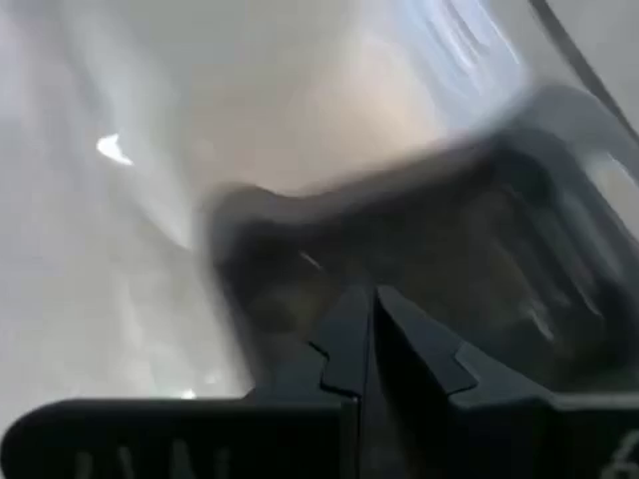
Q1. From where this photo was taken, how far away is point 312,68?
A1. Around 40.7cm.

Q2. From the camera, how far is point 52,273?
A2. Around 33.2cm.

Q3. How far back from the lens is point 32,137?
A3. Around 36.8cm.

Q4. distance camera point 80,169
A4. Around 36.1cm.

Q5. What distance separates point 181,140 from the camera?
A5. Around 37.6cm.

Q6. Give me the depth of point 20,304.
A6. Around 32.3cm.

Q7. What's the 3D distance point 52,273 to point 80,169?
A7. Around 8.8cm.

